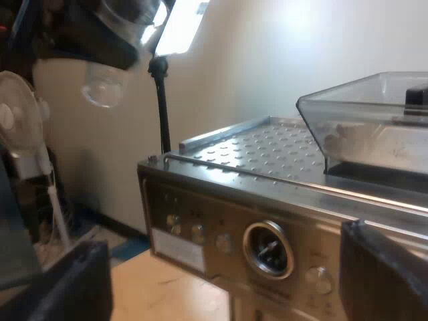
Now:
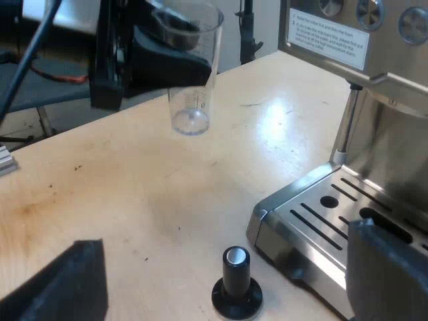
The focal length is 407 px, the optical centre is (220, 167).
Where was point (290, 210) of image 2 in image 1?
out of view
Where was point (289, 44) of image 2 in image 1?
[156, 252]
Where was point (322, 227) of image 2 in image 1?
out of view
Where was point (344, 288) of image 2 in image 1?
out of view
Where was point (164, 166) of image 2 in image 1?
out of view
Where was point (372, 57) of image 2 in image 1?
[207, 263]
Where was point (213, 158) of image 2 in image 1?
out of view
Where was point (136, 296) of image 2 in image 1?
out of view
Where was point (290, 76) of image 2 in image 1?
hidden
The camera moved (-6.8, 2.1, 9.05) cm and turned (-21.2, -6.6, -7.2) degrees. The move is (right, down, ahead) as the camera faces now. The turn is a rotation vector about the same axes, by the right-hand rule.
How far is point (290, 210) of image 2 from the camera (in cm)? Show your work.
In image 1: out of view, so can't triangulate
Depth by eye ≈ 42.5 cm
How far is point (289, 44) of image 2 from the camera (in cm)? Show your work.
In image 1: (156, 252)
Lens distortion: small
Without the rotation = (156, 252) rotated by (21.2, 6.6, 7.2) degrees = (204, 94)
Disparity in x = 204 − 289 = -85 px
Pixels from centre = 204 − 220 = -16 px
Depth = (focal length × move right − pixels from centre × move ahead) ÷ disparity = (407 × (-6.8) − (-16) × 9.05) ÷ (-85) = (-2767.6 − (-144.8)) ÷ (-85) = -2622.8 ÷ (-85) = 30.9 cm
